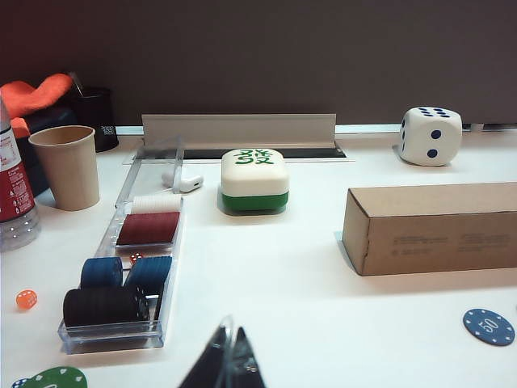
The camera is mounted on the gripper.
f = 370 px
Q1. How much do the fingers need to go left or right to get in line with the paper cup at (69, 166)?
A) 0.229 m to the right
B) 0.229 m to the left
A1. B

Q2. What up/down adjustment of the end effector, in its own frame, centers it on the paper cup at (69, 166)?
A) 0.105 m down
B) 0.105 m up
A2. A

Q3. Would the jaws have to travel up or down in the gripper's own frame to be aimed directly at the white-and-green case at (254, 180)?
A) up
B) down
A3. B

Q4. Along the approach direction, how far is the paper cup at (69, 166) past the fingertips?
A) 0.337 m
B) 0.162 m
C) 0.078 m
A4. A

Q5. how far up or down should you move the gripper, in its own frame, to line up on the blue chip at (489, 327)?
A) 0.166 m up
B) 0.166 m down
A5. B

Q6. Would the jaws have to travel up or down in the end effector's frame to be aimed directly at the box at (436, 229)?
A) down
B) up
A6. A

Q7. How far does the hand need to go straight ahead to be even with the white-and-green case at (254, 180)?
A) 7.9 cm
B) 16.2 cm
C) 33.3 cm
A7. C

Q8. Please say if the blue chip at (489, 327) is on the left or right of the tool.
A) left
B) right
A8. B

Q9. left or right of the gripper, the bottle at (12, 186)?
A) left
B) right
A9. A

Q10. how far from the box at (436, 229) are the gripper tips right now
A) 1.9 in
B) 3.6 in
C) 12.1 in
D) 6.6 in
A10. C

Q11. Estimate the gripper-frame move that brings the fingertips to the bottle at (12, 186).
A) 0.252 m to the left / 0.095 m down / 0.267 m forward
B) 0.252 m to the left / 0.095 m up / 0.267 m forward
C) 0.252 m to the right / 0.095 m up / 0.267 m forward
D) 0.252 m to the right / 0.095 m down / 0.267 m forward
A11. A

